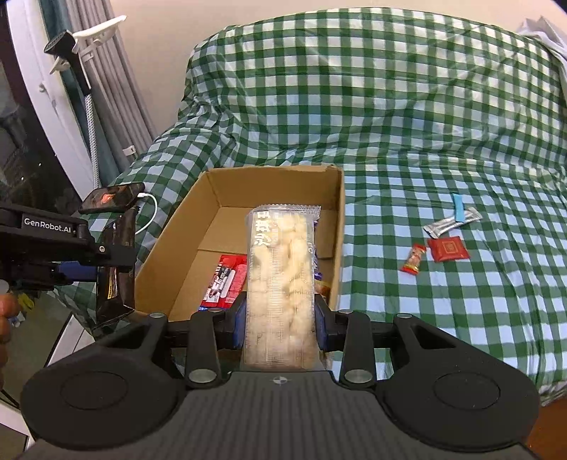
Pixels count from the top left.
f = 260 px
Operator: distance from camera to pixel [441, 314]?
Robot: approximately 358 mm
Operator: Please tell me the depth of pixel [449, 109] as seen from the camera.
Robot: approximately 562 mm
Operator: Determine the distance from pixel [187, 131] to pixel [202, 113].
Robot: approximately 95 mm
Operator: For this image, determine the depth of pixel [303, 336].
Robot: approximately 112 mm
Operator: Kindly provide the distance between pixel [92, 426] and pixel [303, 336].
Robot: approximately 94 mm
Operator: What's the spatial distance between pixel [363, 135] and pixel [449, 109]?
Robot: approximately 269 mm
